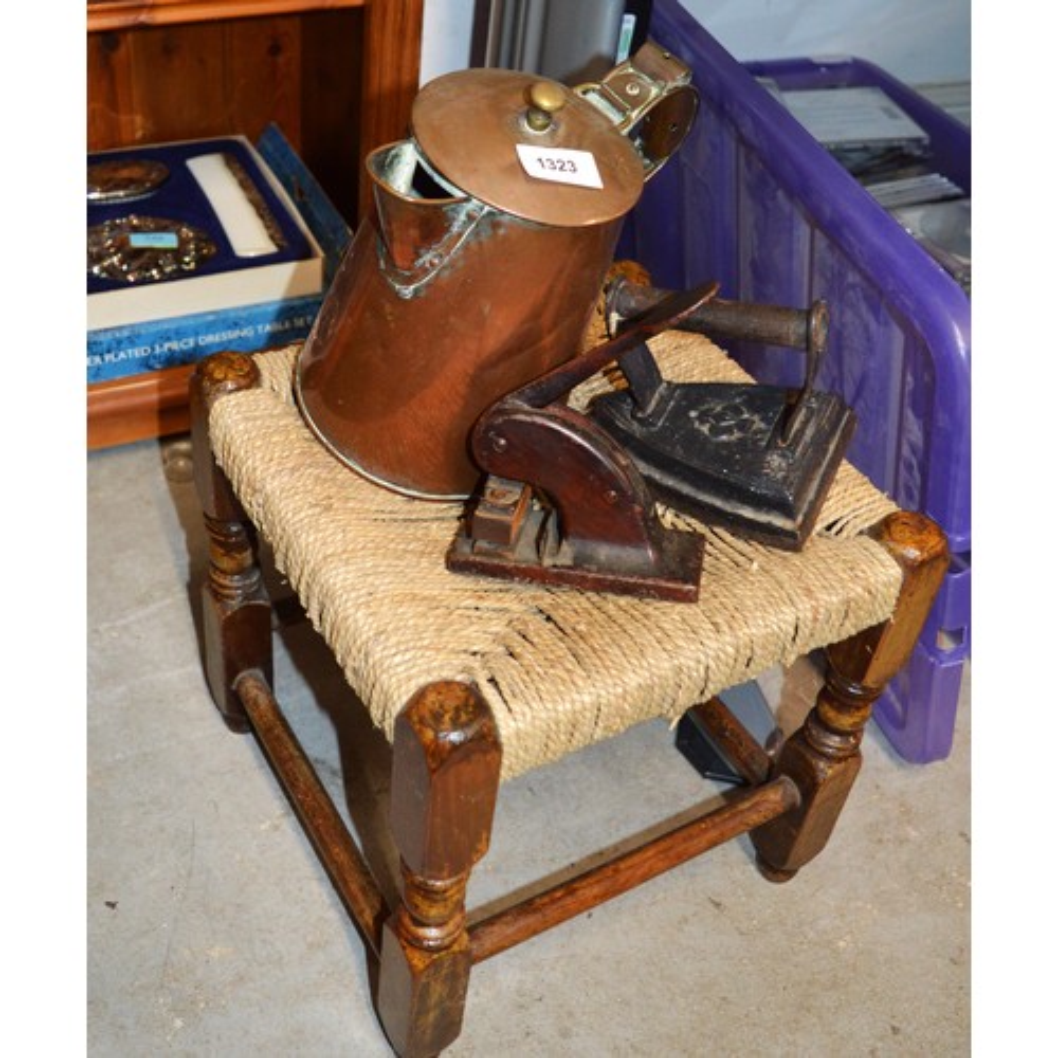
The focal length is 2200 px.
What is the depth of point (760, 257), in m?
1.447
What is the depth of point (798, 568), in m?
1.134
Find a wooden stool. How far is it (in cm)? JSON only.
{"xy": [527, 669], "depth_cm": 106.6}
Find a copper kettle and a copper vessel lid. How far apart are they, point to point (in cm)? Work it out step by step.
Copper kettle: at (481, 259), depth ≈ 107.0 cm
Copper vessel lid: at (525, 144), depth ≈ 107.3 cm
Gap in the image plane ≈ 6.0 cm
Depth gap = 107.3 - 107.0 = 0.3 cm
Distance = √(gap in the image plane² + depth gap²) = √(6.0² + 0.3²) = 6.0 cm
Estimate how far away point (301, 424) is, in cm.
118.9
